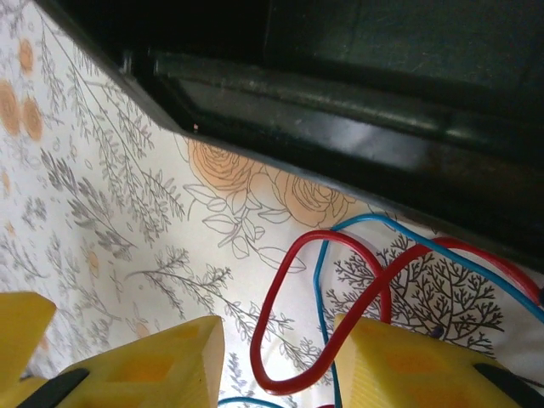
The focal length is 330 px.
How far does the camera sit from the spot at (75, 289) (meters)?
Approximately 0.235 meters.
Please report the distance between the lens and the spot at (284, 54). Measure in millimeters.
Roughly 101 millimeters.
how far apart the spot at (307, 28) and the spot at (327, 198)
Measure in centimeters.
approx 5.0 centimeters
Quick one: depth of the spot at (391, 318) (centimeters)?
10.0 centimeters from the camera.
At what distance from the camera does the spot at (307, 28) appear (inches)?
Roughly 3.7 inches.
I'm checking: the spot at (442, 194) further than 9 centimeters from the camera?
no
